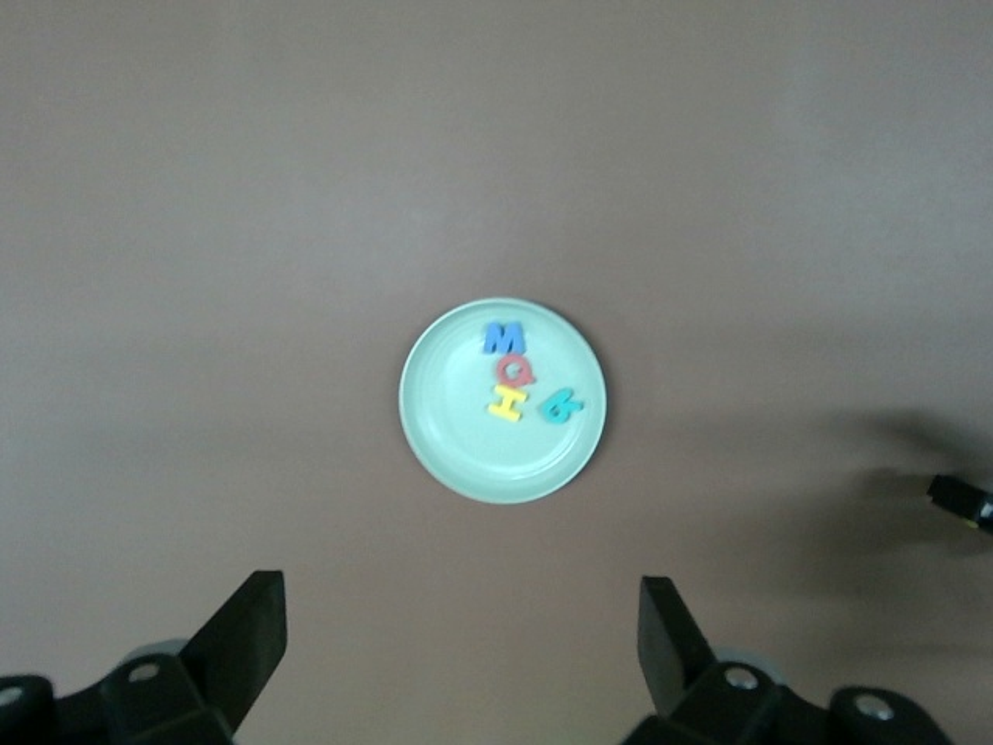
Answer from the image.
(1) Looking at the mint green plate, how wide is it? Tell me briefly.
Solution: Roughly 199 mm.
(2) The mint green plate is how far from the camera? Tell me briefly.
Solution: 609 mm or so.
